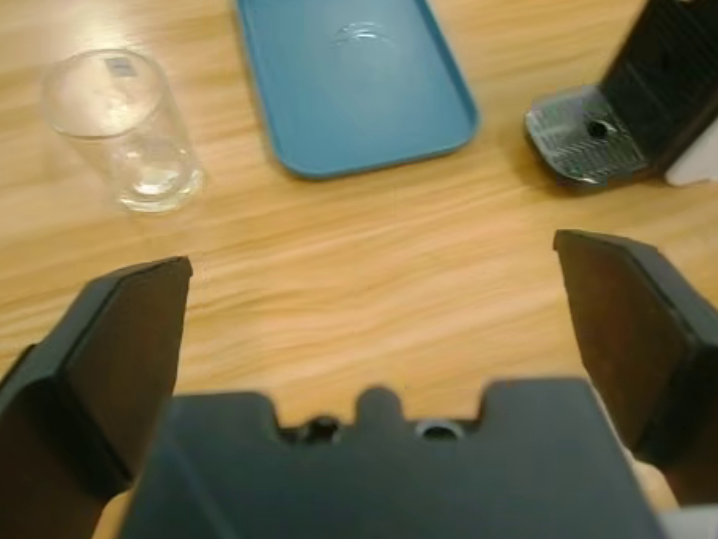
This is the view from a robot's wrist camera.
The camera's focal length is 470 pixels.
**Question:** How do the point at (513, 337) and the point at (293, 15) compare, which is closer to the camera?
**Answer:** The point at (513, 337).

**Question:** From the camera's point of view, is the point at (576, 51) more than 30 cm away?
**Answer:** Yes.

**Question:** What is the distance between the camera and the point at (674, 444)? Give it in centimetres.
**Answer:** 8 cm.

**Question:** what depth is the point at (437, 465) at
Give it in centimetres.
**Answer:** 5 cm.

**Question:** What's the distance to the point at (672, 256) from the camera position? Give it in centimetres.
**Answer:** 34 cm.

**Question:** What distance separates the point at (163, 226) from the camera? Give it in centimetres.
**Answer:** 34 cm.

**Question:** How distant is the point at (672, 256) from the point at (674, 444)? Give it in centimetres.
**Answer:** 32 cm.

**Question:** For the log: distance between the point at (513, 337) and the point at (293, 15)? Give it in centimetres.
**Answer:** 34 cm.

